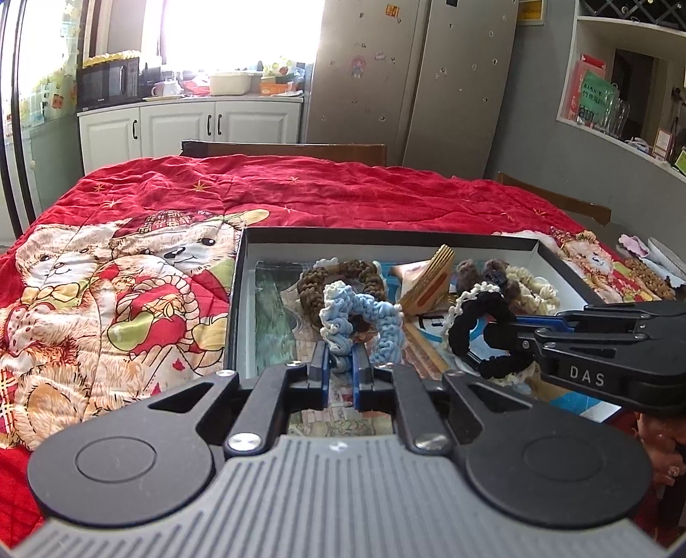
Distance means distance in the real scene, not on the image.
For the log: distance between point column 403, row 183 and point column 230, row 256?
Around 13.2 inches
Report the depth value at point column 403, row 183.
Around 20.0 inches
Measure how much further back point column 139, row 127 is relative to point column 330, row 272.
Around 45.1 inches
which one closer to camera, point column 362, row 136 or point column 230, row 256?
Point column 230, row 256
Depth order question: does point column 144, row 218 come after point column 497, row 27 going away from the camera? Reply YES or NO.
NO
